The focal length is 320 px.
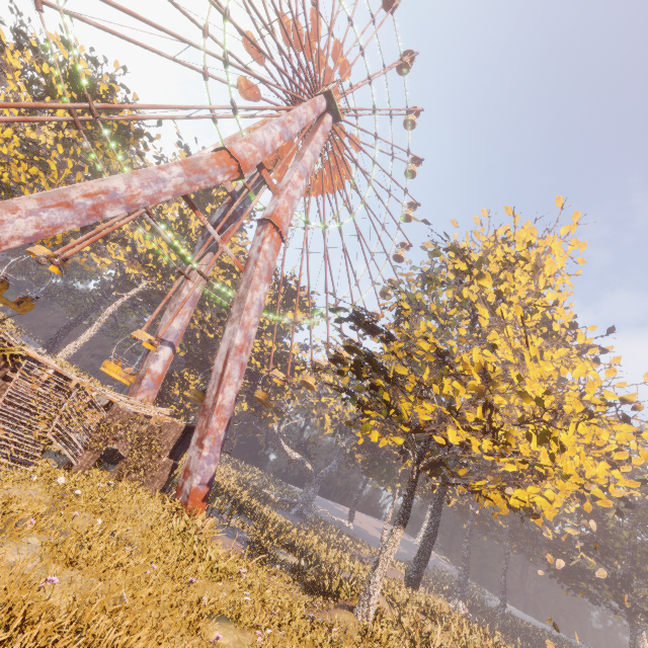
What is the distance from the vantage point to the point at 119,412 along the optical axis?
15000 mm

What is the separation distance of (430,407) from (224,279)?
4476 centimetres

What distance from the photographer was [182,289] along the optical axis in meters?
21.9

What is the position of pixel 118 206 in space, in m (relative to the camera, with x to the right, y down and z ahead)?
(-7.70, -4.43, 12.17)

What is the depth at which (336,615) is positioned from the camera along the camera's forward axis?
11266 mm

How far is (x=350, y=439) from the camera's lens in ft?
206

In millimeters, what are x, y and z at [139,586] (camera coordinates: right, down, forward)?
(-4705, 6690, 8250)

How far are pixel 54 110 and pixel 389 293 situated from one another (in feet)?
106

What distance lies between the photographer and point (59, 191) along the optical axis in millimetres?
10703

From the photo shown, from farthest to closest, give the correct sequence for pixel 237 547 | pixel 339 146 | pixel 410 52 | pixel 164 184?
pixel 410 52
pixel 339 146
pixel 237 547
pixel 164 184

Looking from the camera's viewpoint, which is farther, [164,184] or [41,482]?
[164,184]

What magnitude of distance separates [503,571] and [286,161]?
202 ft

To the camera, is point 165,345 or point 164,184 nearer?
point 164,184

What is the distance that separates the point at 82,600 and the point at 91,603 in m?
0.27

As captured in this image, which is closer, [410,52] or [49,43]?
[49,43]

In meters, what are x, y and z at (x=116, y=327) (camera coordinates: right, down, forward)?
(-45.53, 0.78, 71.25)

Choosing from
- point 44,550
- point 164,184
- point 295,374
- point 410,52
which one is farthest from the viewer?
point 295,374

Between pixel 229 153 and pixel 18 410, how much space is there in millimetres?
13822

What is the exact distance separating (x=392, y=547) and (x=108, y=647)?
10215 millimetres

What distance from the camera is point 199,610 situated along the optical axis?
27.4 feet

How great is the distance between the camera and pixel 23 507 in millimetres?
8781

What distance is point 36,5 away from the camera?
13383mm

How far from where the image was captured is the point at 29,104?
1212cm
